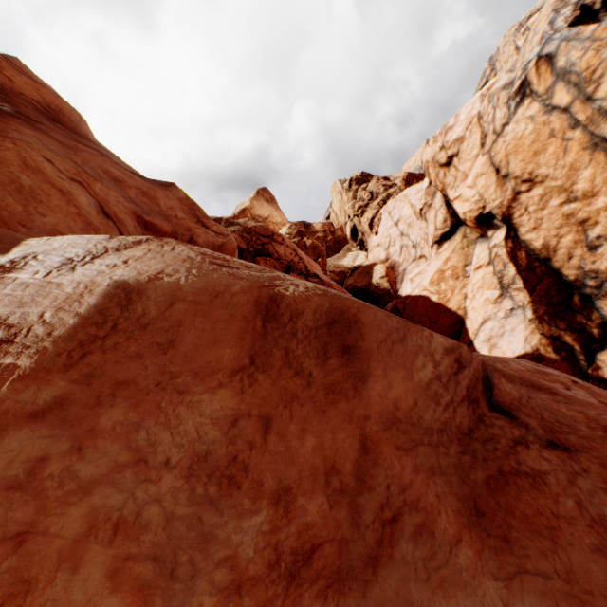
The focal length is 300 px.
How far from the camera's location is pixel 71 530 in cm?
126

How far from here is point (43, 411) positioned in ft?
4.74

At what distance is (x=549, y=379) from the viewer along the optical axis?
17.8 ft

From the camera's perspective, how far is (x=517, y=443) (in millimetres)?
2750

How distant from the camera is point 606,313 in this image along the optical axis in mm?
14812

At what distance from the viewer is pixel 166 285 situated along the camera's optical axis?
2.08 meters

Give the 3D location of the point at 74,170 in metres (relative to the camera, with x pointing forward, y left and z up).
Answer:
(5.54, 4.18, 2.43)

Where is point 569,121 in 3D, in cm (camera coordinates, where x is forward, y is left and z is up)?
(1367, -1198, 818)

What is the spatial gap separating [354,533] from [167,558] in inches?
43.0

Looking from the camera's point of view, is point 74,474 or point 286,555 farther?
point 286,555

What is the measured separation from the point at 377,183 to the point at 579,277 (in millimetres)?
40650

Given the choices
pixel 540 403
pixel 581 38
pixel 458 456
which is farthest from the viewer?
pixel 581 38

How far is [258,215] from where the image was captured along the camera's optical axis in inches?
2201

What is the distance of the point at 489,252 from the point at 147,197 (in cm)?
1811

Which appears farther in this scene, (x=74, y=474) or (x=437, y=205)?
(x=437, y=205)

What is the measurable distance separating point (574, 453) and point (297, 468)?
9.25 feet

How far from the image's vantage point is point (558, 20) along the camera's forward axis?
46.1ft

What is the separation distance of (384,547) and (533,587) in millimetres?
951

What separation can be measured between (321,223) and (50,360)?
267 ft

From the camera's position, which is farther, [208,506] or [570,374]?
[570,374]

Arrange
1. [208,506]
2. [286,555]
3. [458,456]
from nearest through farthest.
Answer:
[208,506], [286,555], [458,456]

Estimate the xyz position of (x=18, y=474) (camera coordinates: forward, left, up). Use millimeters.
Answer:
(1308, 1228, -738)

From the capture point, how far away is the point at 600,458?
284 centimetres
